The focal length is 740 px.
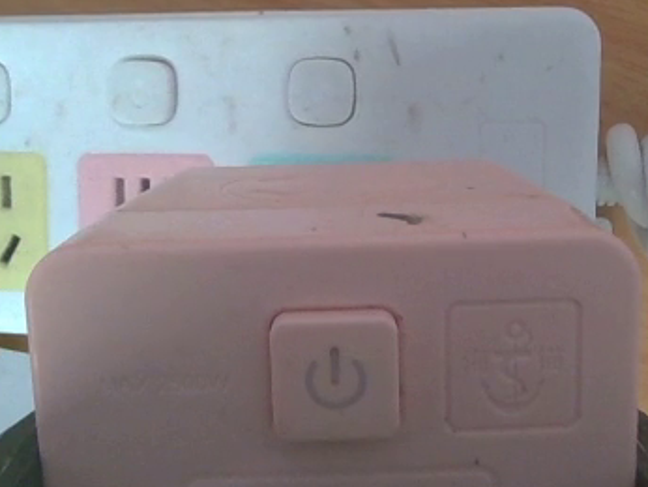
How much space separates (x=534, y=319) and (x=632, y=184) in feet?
0.34

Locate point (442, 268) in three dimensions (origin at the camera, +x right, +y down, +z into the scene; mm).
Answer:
(11, 2, 67)

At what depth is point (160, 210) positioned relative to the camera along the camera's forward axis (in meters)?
0.08

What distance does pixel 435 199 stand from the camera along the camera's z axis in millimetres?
87

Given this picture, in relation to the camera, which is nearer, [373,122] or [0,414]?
[373,122]

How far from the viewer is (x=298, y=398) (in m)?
0.07

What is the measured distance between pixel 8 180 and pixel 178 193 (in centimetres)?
10.0

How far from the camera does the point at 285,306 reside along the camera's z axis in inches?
2.63

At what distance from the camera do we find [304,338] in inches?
2.60

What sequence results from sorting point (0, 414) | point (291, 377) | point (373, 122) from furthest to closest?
point (0, 414) → point (373, 122) → point (291, 377)

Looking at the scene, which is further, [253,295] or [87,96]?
[87,96]

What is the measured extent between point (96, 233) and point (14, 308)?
0.12 m

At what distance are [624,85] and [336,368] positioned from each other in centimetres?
14.6

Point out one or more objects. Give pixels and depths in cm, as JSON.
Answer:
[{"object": "pink cube plug", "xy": [332, 386], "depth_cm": 6.7}]

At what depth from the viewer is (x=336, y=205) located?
0.09 metres

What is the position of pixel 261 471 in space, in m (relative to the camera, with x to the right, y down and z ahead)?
(-0.006, 0.021, 0.069)

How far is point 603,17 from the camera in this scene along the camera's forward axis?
0.586ft

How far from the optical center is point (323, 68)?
0.16 m
